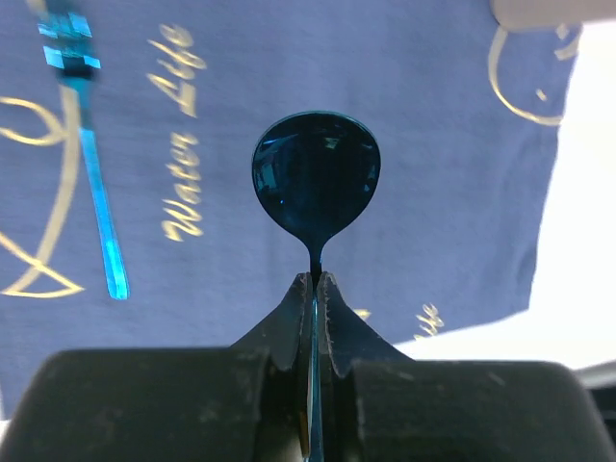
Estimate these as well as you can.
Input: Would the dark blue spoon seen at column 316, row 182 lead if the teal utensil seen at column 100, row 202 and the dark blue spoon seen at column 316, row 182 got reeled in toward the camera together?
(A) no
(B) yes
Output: (B) yes
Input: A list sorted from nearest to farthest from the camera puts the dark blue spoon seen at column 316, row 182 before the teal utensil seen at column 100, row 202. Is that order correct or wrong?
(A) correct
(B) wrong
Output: (A) correct
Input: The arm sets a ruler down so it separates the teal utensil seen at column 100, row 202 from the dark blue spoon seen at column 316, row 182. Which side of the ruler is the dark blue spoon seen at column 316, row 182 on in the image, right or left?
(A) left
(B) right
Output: (B) right
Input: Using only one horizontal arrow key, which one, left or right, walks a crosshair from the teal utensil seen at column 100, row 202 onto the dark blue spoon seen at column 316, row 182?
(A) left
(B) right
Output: (B) right
